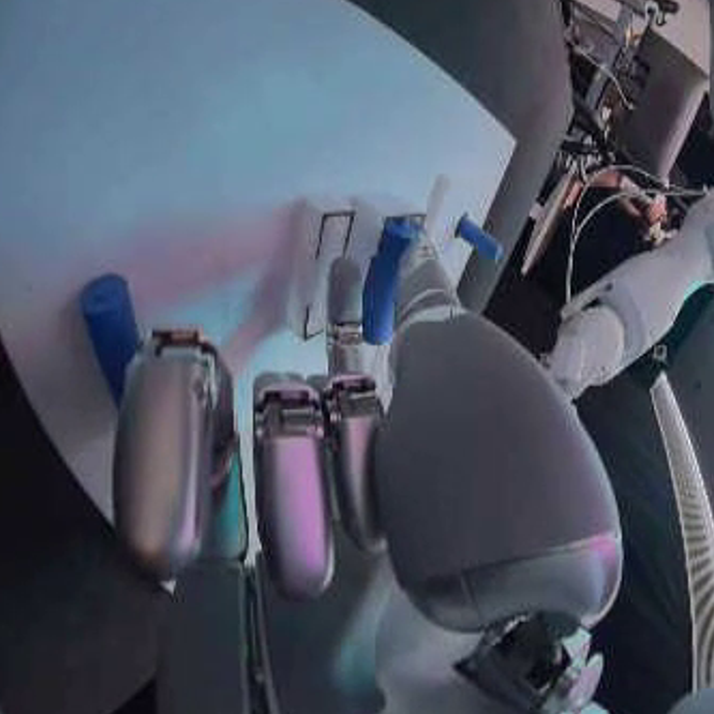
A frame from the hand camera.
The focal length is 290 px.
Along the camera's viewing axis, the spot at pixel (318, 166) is 10.9 centimetres out.
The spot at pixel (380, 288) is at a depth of 15.0 centimetres.
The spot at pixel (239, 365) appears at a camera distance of 13.7 centimetres.
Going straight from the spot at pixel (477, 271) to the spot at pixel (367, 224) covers 33.7 centimetres.
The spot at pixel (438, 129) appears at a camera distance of 15.1 centimetres.
